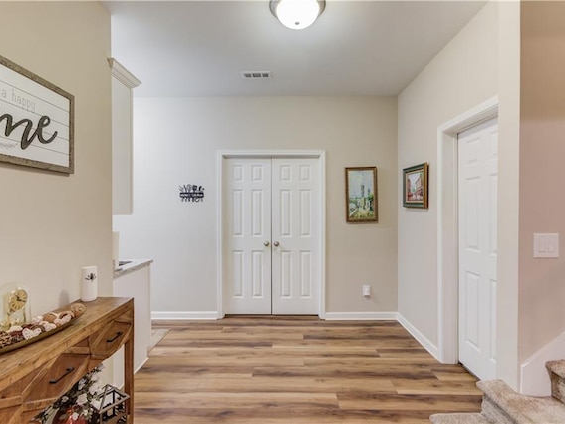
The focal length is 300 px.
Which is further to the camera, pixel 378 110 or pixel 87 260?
pixel 378 110

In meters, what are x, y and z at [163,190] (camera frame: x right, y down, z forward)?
(-1.43, -0.26, 3.58)

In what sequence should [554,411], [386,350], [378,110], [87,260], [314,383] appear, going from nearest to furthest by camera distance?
[554,411] → [87,260] → [314,383] → [386,350] → [378,110]

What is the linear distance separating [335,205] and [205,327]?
6.77 ft

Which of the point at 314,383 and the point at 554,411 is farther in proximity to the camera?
the point at 314,383

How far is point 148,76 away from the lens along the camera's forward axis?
2999 mm

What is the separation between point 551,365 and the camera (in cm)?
144

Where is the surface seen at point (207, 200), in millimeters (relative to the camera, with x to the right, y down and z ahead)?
(-904, -145, 3591)

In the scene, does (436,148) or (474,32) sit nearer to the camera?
(474,32)

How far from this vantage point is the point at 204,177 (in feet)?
11.7

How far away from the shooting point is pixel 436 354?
2.60m

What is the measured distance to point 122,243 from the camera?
11.8 feet

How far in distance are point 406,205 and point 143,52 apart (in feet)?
9.64

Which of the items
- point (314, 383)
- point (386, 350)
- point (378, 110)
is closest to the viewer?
point (314, 383)

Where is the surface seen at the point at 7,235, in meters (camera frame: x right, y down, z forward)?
(-1.19, 0.10, 1.29)

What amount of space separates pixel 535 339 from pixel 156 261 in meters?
3.51

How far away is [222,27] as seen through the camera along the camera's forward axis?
2.19 m

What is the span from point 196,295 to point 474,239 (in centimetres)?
297

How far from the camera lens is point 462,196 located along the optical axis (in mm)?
2449

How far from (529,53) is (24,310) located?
2.67 meters

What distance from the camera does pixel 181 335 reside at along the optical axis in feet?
10.3

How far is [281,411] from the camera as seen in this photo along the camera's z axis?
1945mm

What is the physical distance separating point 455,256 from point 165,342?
285cm
